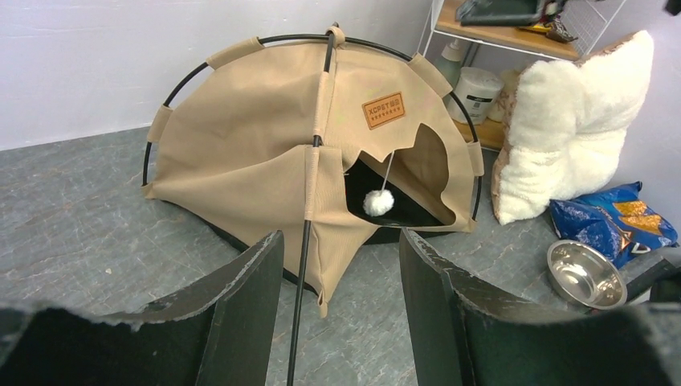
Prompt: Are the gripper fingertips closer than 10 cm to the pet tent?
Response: no

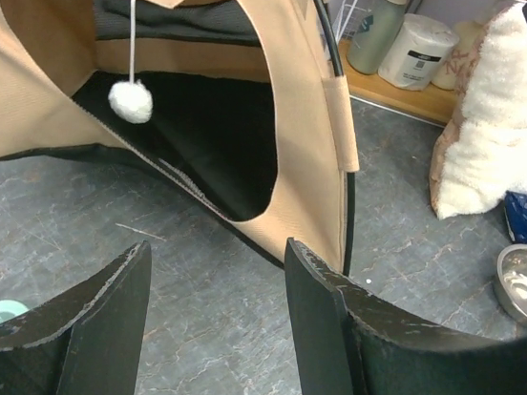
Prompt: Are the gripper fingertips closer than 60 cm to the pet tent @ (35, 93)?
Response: yes

